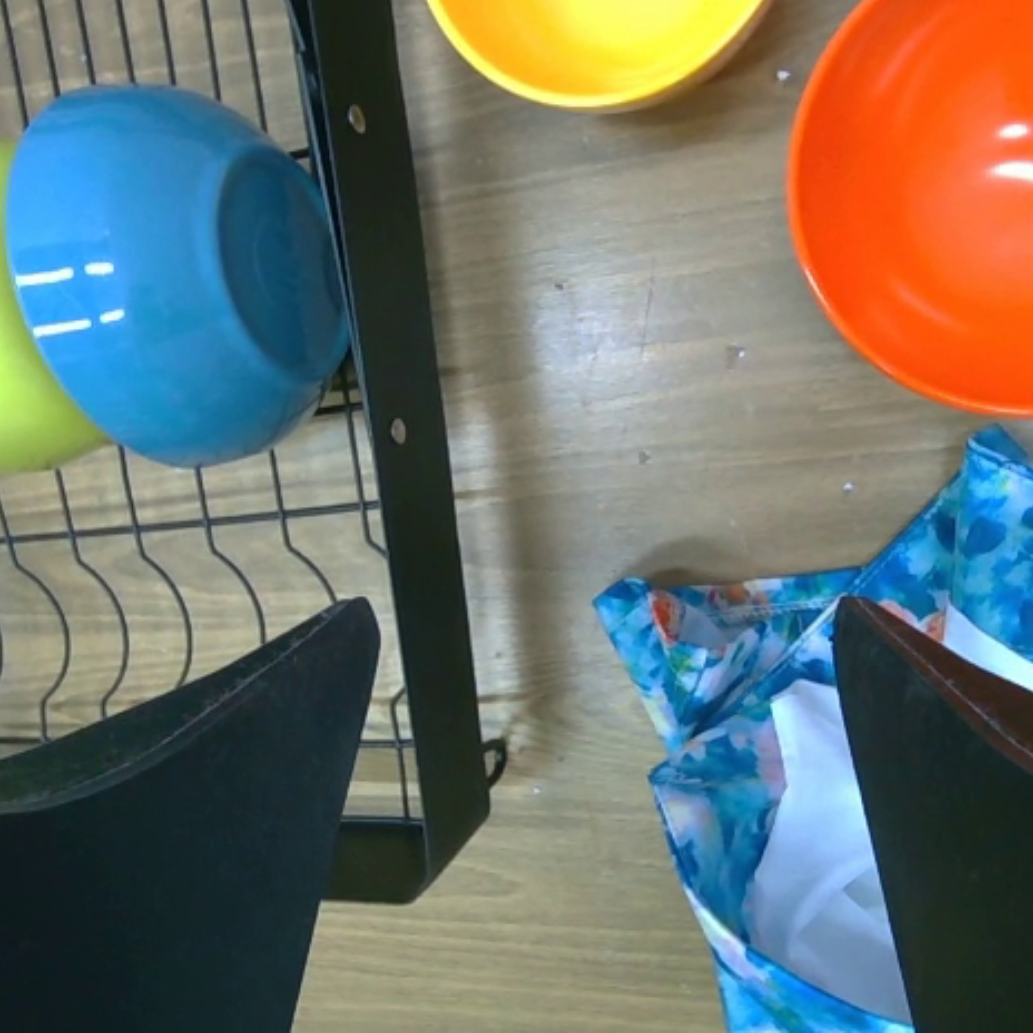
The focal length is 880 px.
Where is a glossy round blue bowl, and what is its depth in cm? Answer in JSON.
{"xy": [172, 259], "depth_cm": 22.7}
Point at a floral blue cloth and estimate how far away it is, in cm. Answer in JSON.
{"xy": [1018, 553], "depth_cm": 24.3}
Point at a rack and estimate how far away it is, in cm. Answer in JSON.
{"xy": [63, 577], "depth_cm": 39.1}
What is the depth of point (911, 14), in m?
0.204
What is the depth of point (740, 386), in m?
0.299
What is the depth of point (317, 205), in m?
0.278
